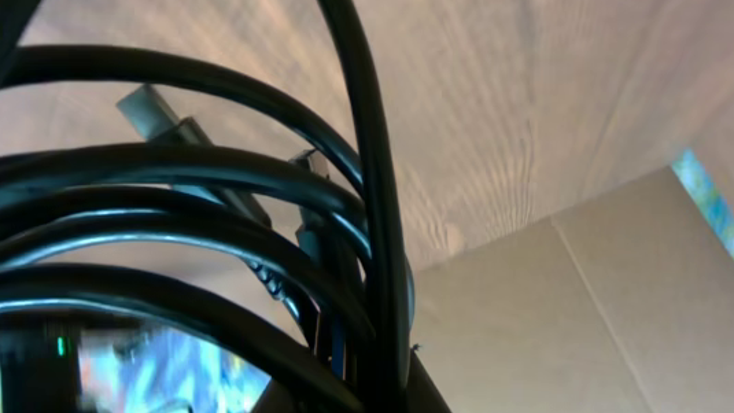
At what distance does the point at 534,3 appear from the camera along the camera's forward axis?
0.26m

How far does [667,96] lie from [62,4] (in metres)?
0.53

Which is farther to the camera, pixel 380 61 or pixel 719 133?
pixel 719 133

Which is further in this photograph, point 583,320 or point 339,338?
point 583,320

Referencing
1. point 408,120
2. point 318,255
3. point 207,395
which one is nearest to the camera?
point 318,255

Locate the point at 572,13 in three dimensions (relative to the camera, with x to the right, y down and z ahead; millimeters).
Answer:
(129, -121, 282)

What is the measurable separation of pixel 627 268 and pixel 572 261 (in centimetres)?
8.6

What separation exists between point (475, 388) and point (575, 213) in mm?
364

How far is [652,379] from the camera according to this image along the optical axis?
717mm

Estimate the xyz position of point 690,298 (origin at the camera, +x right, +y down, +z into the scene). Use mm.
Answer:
(525, 149, 728)

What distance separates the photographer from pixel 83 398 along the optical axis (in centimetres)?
40.2

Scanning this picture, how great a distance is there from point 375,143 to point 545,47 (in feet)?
0.92

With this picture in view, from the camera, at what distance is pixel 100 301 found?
6.6 cm

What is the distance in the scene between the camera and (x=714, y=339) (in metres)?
0.71

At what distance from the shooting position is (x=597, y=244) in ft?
2.59

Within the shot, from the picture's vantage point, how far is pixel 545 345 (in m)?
0.78

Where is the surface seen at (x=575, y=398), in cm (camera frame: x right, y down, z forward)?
(34.7, 32.0, 74.4)

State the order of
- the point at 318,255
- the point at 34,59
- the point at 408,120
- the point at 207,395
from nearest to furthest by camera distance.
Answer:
the point at 34,59 < the point at 318,255 < the point at 408,120 < the point at 207,395

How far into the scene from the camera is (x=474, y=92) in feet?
1.08

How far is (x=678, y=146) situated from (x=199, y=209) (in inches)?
30.75

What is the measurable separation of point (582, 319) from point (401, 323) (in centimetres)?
80.1

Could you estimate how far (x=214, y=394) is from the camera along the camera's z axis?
0.96m

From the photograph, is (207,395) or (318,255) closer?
(318,255)
